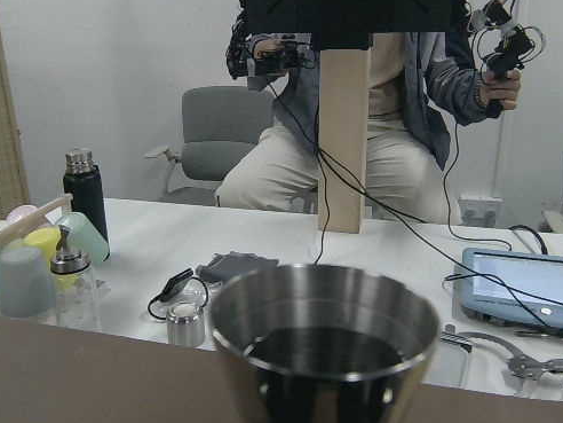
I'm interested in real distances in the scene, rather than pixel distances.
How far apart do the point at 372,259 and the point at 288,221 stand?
0.838 ft

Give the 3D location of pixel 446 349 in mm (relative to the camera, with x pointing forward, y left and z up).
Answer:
(743, -226, -188)

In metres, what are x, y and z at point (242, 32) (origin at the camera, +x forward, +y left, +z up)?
(1.226, 0.092, 0.417)

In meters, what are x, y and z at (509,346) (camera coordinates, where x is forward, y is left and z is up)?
(0.787, -0.330, -0.195)

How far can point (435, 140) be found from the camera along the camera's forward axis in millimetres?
1505

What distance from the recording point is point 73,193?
99.4cm

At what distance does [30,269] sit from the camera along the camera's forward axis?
0.732m

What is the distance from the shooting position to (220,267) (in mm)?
1003

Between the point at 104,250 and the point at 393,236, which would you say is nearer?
the point at 104,250

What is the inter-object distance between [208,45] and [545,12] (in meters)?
1.418

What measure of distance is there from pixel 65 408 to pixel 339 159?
29.49 inches

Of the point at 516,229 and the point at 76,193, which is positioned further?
the point at 516,229

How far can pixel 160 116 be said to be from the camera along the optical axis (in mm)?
2584

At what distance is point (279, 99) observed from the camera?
5.183 feet

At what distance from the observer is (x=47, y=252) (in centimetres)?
77.3

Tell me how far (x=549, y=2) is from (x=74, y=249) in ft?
6.952

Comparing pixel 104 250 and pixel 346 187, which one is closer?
pixel 104 250

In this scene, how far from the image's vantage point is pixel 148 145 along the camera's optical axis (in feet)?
8.686

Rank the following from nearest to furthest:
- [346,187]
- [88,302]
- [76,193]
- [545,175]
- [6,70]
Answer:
[88,302], [76,193], [346,187], [6,70], [545,175]

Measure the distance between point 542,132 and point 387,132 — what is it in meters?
1.105

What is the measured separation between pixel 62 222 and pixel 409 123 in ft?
3.364

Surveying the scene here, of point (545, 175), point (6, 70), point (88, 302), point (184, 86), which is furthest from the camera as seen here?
point (184, 86)

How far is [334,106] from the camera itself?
1096mm
